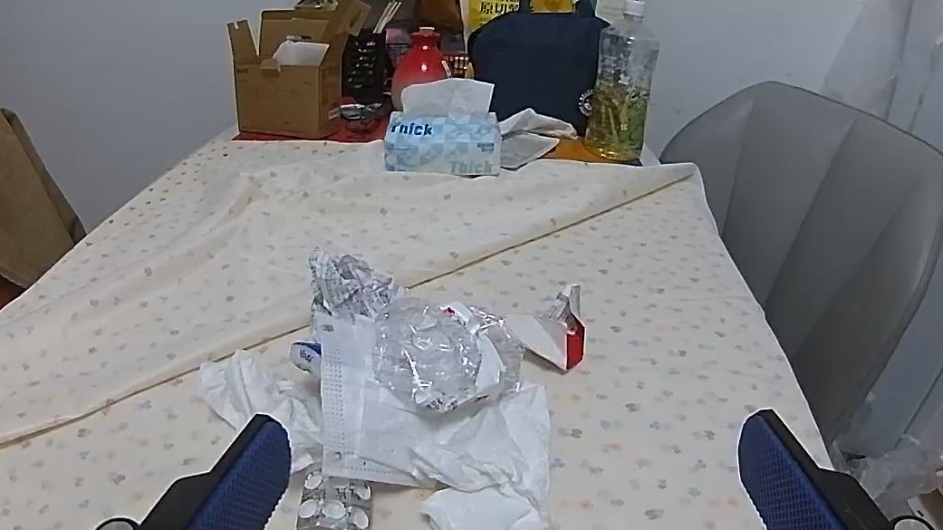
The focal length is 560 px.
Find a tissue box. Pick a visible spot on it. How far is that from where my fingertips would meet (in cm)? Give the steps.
Where the fingertips would meet: pixel (509, 407), depth ≈ 13.1 cm
Tissue box: pixel (463, 145), depth ≈ 63.1 cm
Ahead = object depth - fingertip depth = 63.1 - 13.1 = 50.0 cm
Right of the fingertips ≈ -5.4 cm
Down from the fingertips ≈ -16.9 cm
Distance = sqrt(ahead^2 + right^2 + down^2) = sqrt(50.0^2 + (-5.4)^2 + (-16.9)^2) = 53.1 cm
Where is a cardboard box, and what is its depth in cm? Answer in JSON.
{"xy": [276, 100], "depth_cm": 73.2}
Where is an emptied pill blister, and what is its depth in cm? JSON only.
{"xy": [337, 505], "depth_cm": 24.2}
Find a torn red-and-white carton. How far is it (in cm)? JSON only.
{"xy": [553, 332], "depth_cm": 37.7}
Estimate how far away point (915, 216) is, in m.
0.55
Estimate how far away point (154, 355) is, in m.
0.33
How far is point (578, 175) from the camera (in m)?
0.65
